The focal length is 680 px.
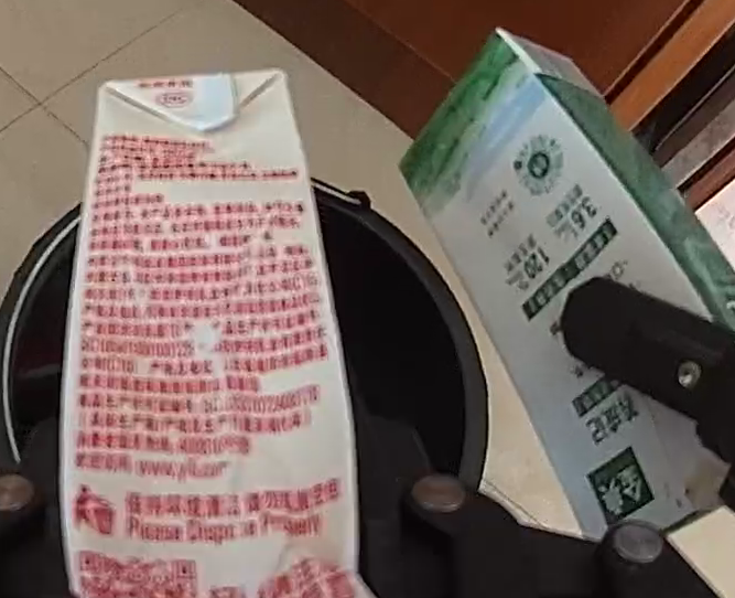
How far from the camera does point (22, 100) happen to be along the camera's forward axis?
22.10 inches

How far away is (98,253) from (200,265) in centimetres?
1.4

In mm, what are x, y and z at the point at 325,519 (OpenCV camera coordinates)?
(-4, 24, 72)

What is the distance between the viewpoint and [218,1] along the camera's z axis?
71.9cm

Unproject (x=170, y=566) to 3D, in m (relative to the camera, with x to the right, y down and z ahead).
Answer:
(-0.019, 0.029, 0.065)

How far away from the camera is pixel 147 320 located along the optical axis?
8.0cm

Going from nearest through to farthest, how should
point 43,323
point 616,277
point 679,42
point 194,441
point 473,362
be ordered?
point 194,441 < point 616,277 < point 43,323 < point 473,362 < point 679,42

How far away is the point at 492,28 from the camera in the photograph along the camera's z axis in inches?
23.03

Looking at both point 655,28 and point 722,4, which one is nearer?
point 722,4

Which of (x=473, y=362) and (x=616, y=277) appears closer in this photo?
(x=616, y=277)

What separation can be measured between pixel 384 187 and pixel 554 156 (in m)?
0.55

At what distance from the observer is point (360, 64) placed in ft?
2.29

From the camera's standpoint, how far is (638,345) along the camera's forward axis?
0.12 meters

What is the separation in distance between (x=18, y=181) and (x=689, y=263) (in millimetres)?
551

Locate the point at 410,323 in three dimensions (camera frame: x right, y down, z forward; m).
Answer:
(0.024, 0.014, 0.378)

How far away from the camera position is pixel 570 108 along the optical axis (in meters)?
0.16

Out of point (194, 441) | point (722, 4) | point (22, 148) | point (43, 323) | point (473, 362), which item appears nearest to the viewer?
point (194, 441)

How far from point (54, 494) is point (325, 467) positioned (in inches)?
1.27

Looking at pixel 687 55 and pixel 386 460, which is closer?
pixel 386 460

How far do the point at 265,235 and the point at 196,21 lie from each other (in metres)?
0.69

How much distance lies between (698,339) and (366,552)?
7.5cm

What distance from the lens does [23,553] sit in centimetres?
6.8

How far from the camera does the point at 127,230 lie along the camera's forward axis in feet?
0.29
